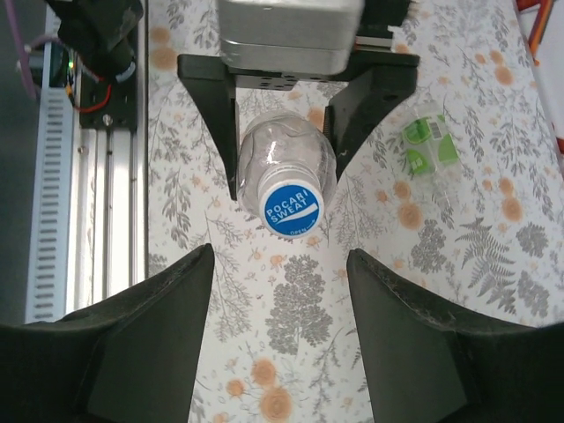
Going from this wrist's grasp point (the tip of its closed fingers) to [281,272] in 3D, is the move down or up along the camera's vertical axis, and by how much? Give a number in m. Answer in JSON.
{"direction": "down", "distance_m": 0.065}

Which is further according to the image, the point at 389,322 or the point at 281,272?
the point at 281,272

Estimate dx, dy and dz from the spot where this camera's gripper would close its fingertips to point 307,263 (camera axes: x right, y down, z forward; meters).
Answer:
(0.034, 0.054, 0.329)

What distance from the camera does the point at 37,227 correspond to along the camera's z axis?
16.44 inches

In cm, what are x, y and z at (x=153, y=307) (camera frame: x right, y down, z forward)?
(-3.1, 2.3, 8.2)

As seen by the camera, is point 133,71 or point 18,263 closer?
point 18,263

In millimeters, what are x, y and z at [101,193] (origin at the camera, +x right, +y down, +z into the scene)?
(-234, -22, 444)

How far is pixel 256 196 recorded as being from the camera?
20.2 cm

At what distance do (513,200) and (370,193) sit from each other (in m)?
0.264

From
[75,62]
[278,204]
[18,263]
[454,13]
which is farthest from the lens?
[454,13]

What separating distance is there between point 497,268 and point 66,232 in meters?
0.620

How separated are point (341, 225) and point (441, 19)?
464mm

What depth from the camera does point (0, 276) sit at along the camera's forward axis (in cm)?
39.7

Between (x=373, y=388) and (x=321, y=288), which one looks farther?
(x=321, y=288)

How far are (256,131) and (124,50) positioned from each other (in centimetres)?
34.3

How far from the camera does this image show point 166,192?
461 mm

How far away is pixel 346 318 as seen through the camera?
47.2cm

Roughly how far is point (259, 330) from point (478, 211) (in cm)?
39.9

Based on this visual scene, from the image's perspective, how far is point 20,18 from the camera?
18.81 inches

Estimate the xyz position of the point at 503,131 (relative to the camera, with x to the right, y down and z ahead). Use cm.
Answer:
(39.4, -14.0, 61.5)

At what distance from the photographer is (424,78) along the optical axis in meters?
0.606

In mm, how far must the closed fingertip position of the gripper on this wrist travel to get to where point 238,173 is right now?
92

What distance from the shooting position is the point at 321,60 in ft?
0.360

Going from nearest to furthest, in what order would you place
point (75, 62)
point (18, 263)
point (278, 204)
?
point (278, 204)
point (18, 263)
point (75, 62)

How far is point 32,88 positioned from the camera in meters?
0.455

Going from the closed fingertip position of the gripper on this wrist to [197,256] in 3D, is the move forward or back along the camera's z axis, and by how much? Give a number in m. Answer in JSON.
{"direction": "back", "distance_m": 0.019}

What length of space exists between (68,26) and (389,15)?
0.391 m
